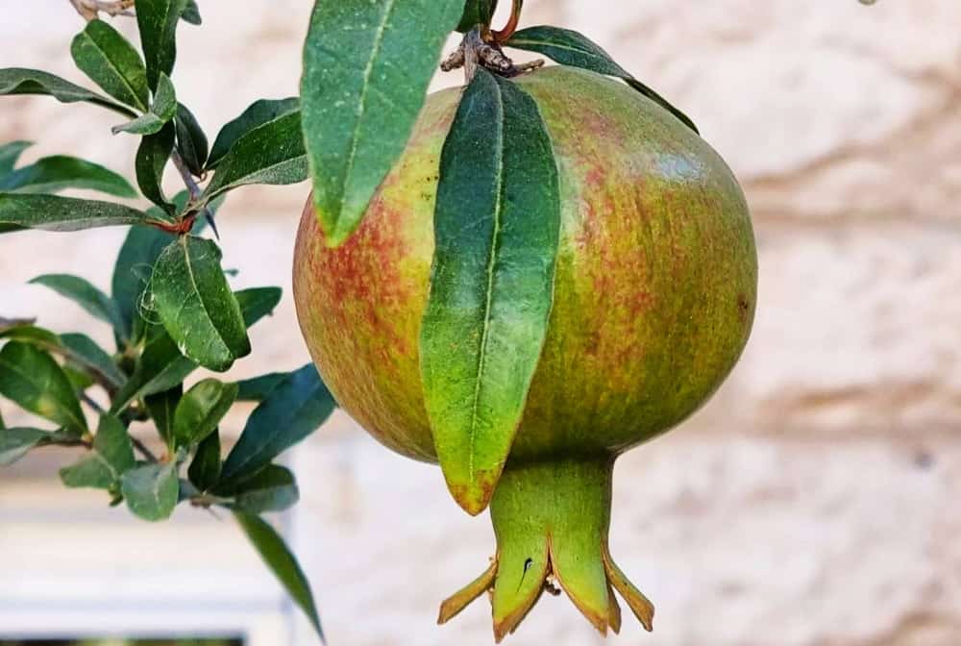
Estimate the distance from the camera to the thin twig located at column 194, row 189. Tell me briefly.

It's about 39.9 cm away.

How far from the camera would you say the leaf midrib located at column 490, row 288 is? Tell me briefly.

Around 33.5 cm.

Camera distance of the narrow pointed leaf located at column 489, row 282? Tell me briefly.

Looks like 33.5 cm.

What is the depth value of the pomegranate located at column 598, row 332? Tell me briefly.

35.1 cm from the camera.

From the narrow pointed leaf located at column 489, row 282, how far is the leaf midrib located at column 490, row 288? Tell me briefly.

They're about 0.1 cm apart.

